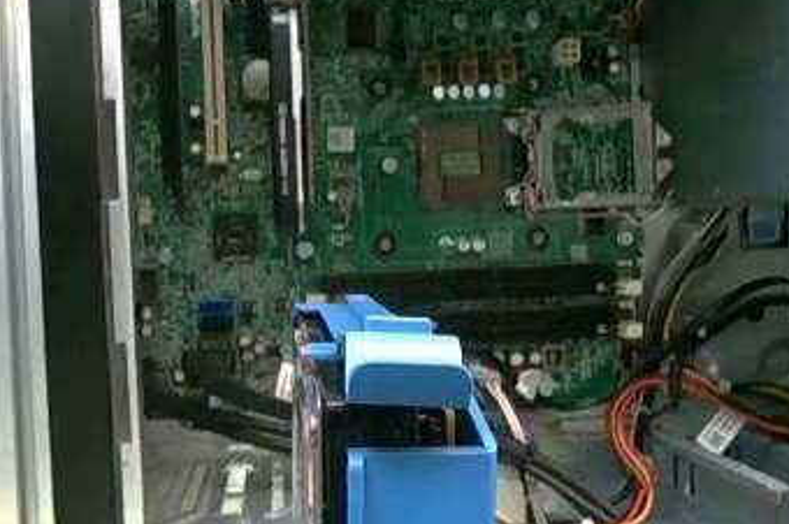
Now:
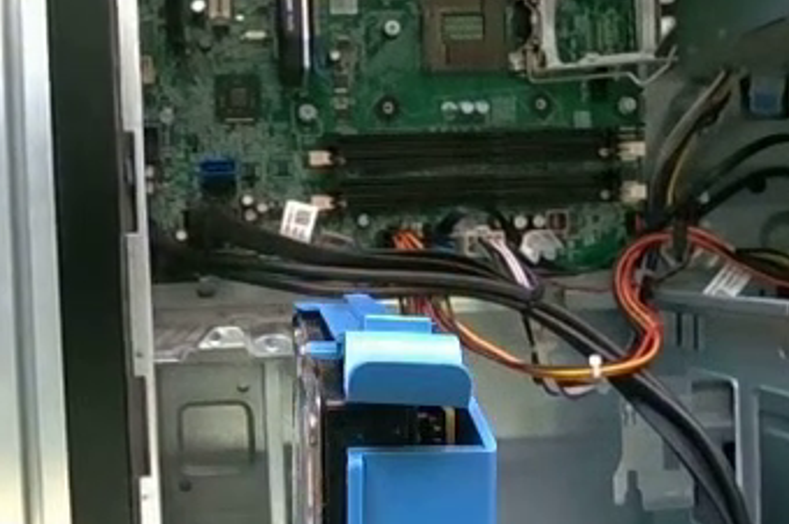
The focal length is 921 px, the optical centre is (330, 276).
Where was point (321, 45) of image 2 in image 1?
[318, 182]
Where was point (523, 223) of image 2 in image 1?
[519, 361]
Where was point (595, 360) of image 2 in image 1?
out of view
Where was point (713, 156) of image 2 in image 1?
[710, 288]
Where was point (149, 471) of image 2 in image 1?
out of view
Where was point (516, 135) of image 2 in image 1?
[513, 271]
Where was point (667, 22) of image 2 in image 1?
[664, 164]
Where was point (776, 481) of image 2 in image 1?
out of view
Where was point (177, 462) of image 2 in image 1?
out of view
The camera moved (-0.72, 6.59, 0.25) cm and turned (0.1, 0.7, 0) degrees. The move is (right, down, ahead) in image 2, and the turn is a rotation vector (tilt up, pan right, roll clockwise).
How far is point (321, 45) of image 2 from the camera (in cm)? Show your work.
Match in image 1: (318, 182)
Lens distortion: small
Without the rotation = (318, 182) rotated by (-0.1, -0.7, 0) degrees = (307, 184)
Disparity in y = 184 - 45 = 139 px
Pixels from centre = 184 - 276 = -92 px
Depth = (focal length * move down - pixels from centre * move ahead) / disparity = (921 * 6.59 - (-92) * 0.25) / 139 = (6069.39 - (-23)) / 139 = 6092.39 / 139 = 43.8 cm
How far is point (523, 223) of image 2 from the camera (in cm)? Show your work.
Match in image 1: (519, 361)
Lens distortion: small
Without the rotation = (519, 361) rotated by (-0.1, -0.7, 0) degrees = (507, 362)
Disparity in y = 362 - 223 = 139 px
Pixels from centre = 362 - 276 = 86 px
Depth = (focal length * move down - pixels from centre * move ahead) / disparity = (921 * 6.59 - 86 * 0.25) / 139 = (6069.39 - 21.5) / 139 = 6047.89 / 139 = 43.5 cm
